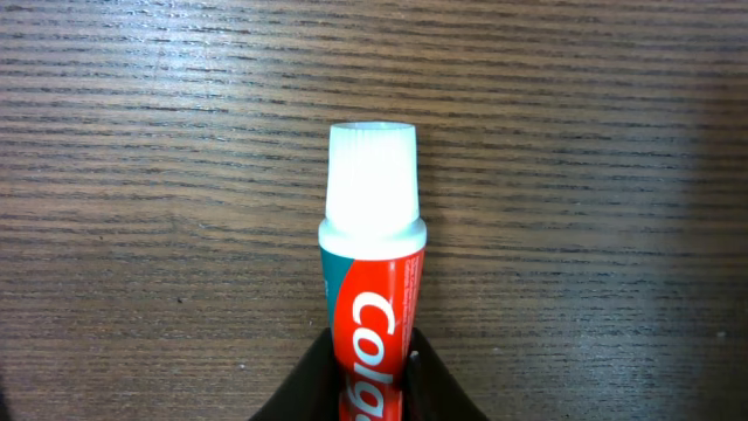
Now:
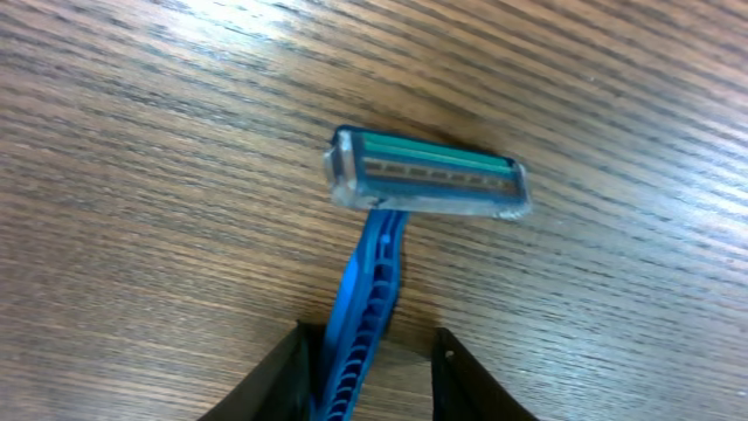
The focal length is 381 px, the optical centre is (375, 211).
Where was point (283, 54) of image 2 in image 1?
out of view
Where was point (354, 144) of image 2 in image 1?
out of view
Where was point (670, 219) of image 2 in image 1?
[19, 214]
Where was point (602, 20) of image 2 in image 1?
out of view
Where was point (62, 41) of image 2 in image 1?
out of view
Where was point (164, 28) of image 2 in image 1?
out of view
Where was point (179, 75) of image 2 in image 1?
out of view
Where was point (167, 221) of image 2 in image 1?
out of view
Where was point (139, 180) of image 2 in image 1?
out of view
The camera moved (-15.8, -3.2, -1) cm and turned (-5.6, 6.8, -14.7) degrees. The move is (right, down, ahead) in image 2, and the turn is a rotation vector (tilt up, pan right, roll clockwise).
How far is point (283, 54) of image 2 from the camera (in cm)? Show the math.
Same point in image 1: out of view, so can't triangulate
Depth ~ 7.2 cm
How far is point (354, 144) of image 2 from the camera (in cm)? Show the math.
Same point in image 1: out of view, so can't triangulate
Depth ~ 6.5 cm
